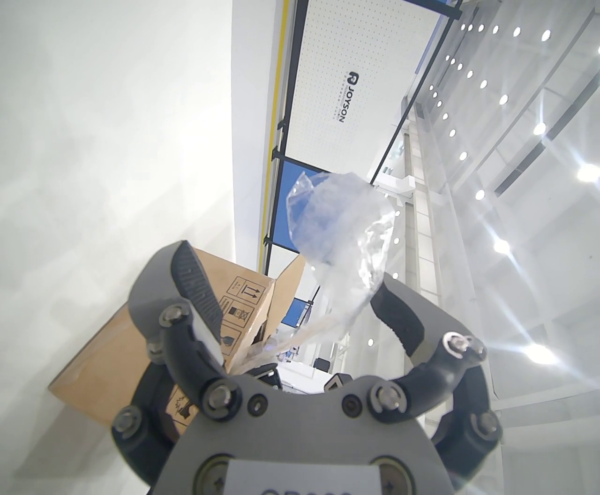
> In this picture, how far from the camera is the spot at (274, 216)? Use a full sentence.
The spot at (274, 216) is at a depth of 325.7 cm.
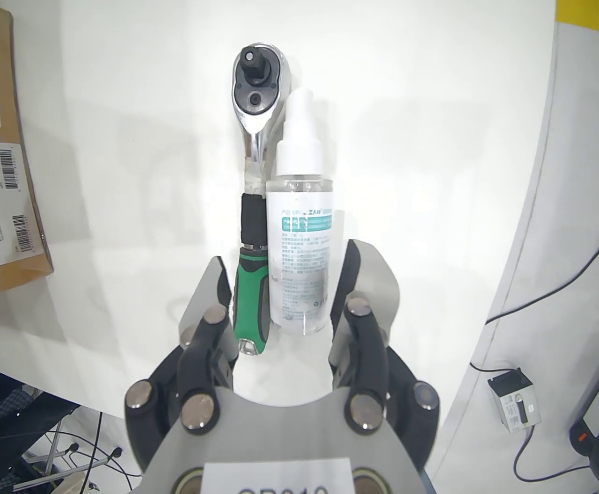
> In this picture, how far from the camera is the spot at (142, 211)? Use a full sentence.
The spot at (142, 211) is at a depth of 17.8 cm.
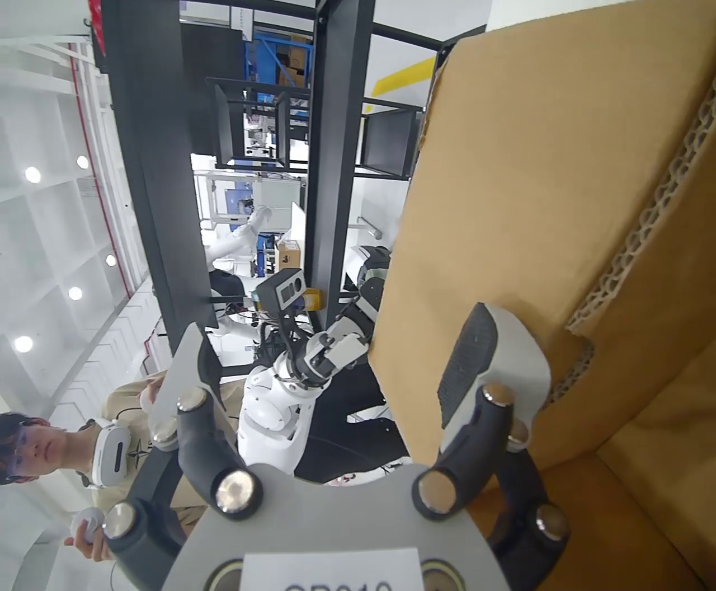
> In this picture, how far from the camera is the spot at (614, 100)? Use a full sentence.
The spot at (614, 100) is at a depth of 6.8 cm.
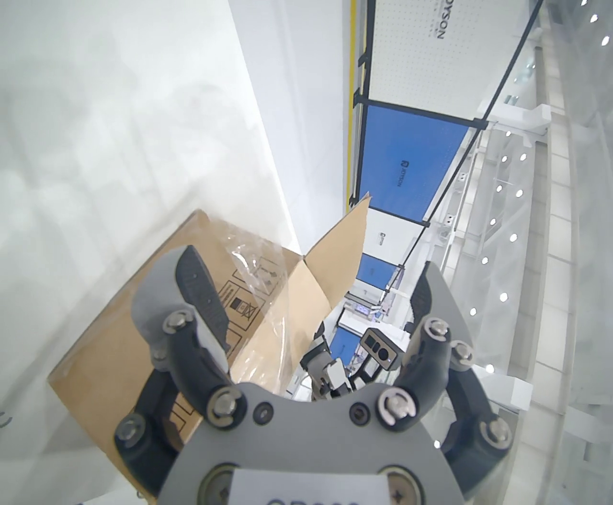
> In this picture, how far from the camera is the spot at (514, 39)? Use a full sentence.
The spot at (514, 39) is at a depth of 131.7 cm.
